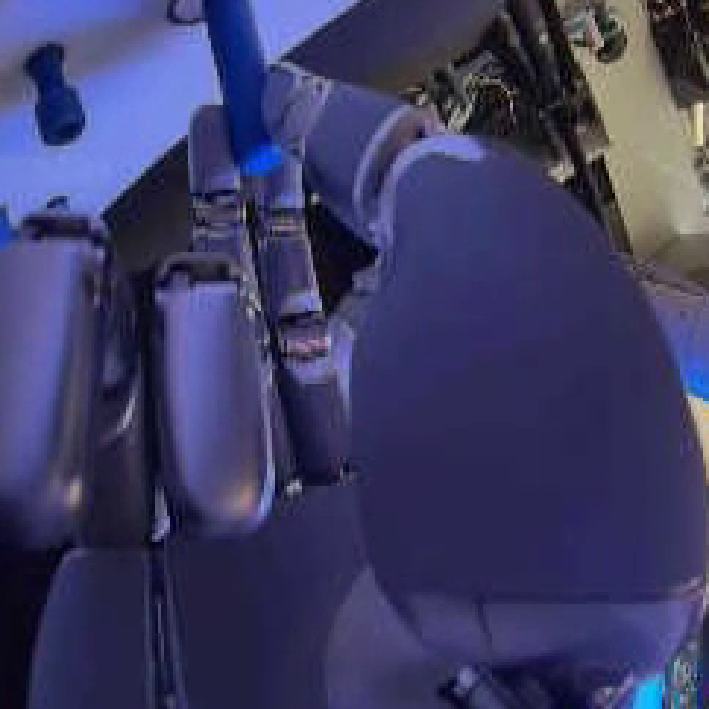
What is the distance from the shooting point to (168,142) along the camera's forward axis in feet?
0.657

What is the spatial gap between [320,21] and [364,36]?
77mm

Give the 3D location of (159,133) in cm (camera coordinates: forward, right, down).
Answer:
(17.9, -10.5, -9.0)

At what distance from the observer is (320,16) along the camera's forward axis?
0.172 metres

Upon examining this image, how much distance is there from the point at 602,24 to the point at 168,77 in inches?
62.42

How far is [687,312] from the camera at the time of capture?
14.19 inches

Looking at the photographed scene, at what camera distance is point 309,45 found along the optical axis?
7.81 inches

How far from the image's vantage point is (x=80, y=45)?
0.082 metres

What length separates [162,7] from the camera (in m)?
0.092

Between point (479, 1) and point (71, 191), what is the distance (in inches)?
14.63

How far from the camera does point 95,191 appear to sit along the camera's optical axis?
0.614ft

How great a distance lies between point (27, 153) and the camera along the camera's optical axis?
0.353ft

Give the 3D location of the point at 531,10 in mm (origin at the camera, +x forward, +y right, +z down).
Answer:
(413, 246, -366)

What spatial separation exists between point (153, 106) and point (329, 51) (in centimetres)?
13.3
